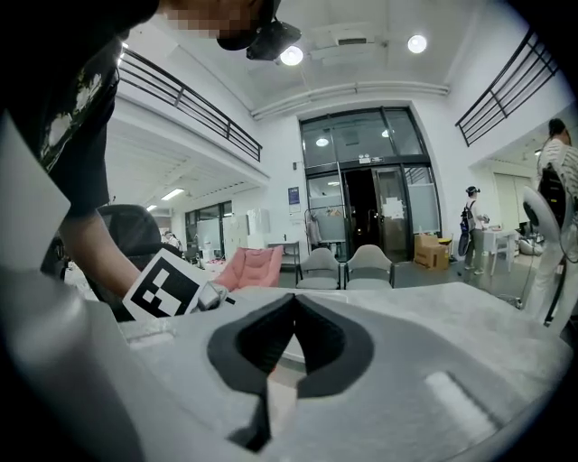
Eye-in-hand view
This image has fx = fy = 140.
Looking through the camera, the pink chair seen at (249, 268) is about 1.7 metres away.
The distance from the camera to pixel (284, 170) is 3.9 metres.
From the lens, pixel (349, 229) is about 3.6 metres away.
